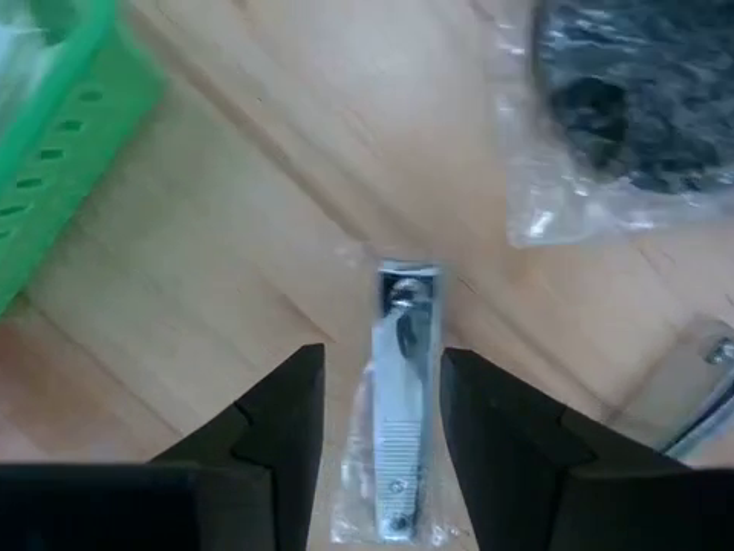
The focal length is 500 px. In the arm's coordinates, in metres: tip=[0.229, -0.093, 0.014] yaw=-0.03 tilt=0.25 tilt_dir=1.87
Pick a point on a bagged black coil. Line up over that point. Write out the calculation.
Bagged black coil: pixel (665, 84)
Going straight down, the gripper lands at: (381, 340)
Gap right in the picture: about 0.065 m
Gap up in the picture: about 0.063 m
Picture right, in the arm's axes = (cos(yaw), sin(yaw)) = (cos(-0.03), sin(-0.03)) = (1.000, -0.030)
Picture up, in the arm's axes = (-sin(yaw), cos(yaw)) = (0.030, 1.000)
Move = gap right * picture right + gap up * picture up = 0.065 * (1.000, -0.030) + 0.063 * (0.030, 1.000) = (0.067, 0.061) m
Target = tip + move = (0.229, -0.093) + (0.067, 0.061) = (0.296, -0.032) m
Distance to move = sqrt(0.067^2 + 0.061^2) = 0.091 m
Lined up before the move (within 0.02 m)? 0.091 >= 0.02, so no
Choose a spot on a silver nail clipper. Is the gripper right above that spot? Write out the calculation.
Silver nail clipper: pixel (398, 401)
Going straight down, the gripper lands at: (381, 340)
Gap right in the picture: about 0.005 m
Gap up in the picture: about -0.017 m
Picture right, in the arm's axes = (cos(yaw), sin(yaw)) = (cos(-0.03), sin(-0.03)) = (1.000, -0.030)
Picture up, in the arm's axes = (-sin(yaw), cos(yaw)) = (0.030, 1.000)
Move = gap right * picture right + gap up * picture up = 0.005 * (1.000, -0.030) + (-0.017) * (0.030, 1.000) = (0.004, -0.017) m
Target = tip + move = (0.229, -0.093) + (0.004, -0.017) = (0.233, -0.110) m
Distance to move = sqrt(0.004^2 + (-0.017)^2) = 0.017 m
Lined up (within 0.02 m)? 0.017 < 0.02, so yes
